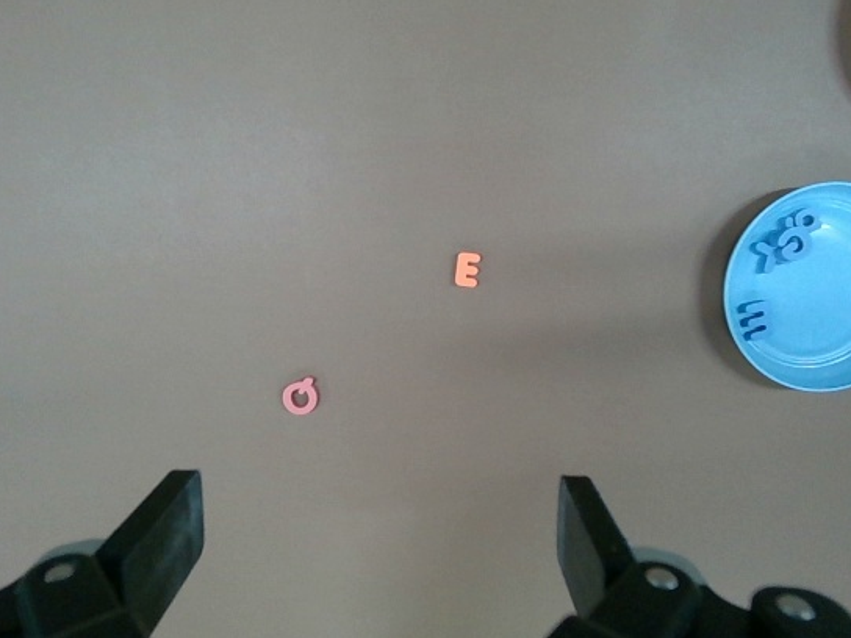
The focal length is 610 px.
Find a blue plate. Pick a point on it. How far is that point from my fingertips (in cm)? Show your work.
Where the fingertips would meet: at (381, 504), depth ≈ 16.4 cm
Blue plate: at (818, 283), depth ≈ 57.9 cm
Ahead = object depth - fingertip depth = 57.9 - 16.4 = 41.5 cm
Right of the fingertips ≈ 39.5 cm
Down from the fingertips ≈ -5.4 cm
Straight-line distance = √(ahead² + right² + down²) = √(41.5² + 39.5² + (-5.4)²) = 57.5 cm
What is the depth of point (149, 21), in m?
0.544
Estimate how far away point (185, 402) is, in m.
0.587
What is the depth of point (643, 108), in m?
0.563
